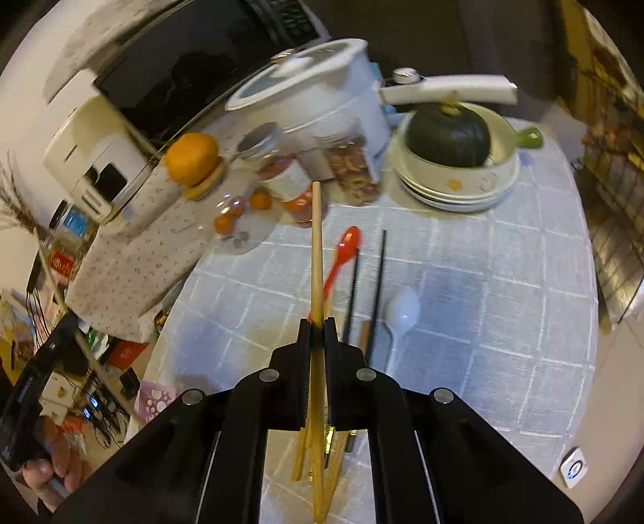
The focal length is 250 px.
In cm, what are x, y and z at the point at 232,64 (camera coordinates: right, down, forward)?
(-17.1, -40.6, 35.4)

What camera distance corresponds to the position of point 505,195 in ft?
0.777

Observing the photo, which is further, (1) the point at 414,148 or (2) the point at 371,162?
(2) the point at 371,162

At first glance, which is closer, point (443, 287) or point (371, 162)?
point (443, 287)

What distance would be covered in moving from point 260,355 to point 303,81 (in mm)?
330

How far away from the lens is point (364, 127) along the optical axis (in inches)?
11.33

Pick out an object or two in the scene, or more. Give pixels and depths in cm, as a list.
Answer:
- red spoon [342,258]: 29.5 cm
- green squash [447,133]: 19.7 cm
- grey checked tablecloth [483,302]: 20.4 cm
- pink holder [155,399]: 20.3 cm
- white spoon [403,315]: 23.5 cm

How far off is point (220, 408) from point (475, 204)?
0.281m

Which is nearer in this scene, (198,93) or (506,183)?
(506,183)

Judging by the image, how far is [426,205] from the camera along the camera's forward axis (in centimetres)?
28.5

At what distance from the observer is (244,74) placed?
382 millimetres

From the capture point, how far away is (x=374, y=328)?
244mm

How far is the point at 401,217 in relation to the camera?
292mm

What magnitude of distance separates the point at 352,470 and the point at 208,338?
267mm

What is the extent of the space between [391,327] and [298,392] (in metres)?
0.186

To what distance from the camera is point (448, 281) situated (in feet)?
0.760

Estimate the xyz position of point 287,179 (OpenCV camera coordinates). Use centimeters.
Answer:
(-3.5, -10.2, 27.8)

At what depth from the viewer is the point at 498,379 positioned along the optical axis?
0.540ft
